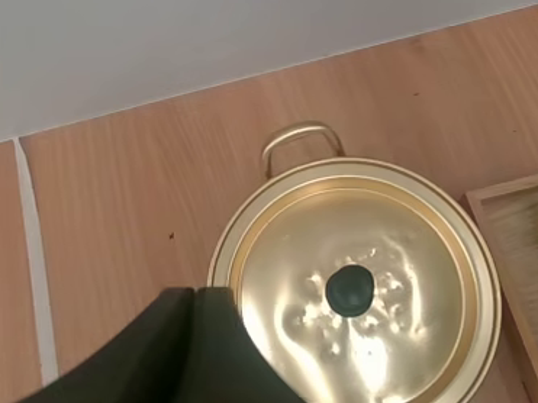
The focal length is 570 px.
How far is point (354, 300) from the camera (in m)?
0.306
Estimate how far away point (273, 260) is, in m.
0.346
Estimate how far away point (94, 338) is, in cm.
40.7
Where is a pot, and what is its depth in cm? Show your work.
Location: (361, 297)
Endpoints: (256, 192), (477, 386)
Apparent size = √((477 − 256)² + (386 − 192)²) = 294 px
Actual size ≈ 17.0 cm
Distance from the camera = focal length × actual size / apparent size = 570 × 17.0 / 294 = 33.0 cm
